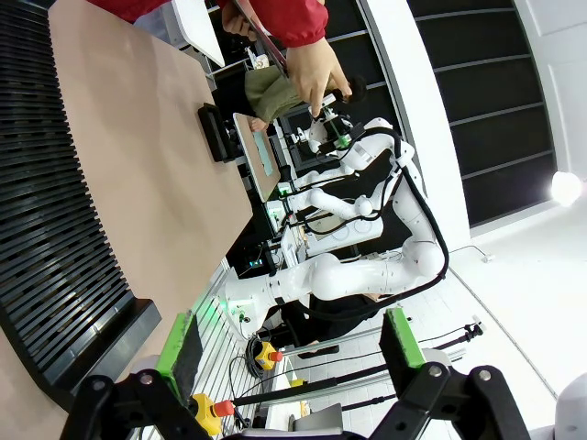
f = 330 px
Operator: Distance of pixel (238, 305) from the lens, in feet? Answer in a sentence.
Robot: It's 3.4 feet away.
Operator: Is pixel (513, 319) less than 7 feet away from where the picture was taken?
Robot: Nope.
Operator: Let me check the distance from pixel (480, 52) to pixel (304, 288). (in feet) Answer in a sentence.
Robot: I get 16.7 feet.
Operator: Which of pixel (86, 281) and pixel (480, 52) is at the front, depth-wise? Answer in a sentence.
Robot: Pixel (86, 281) is closer to the camera.
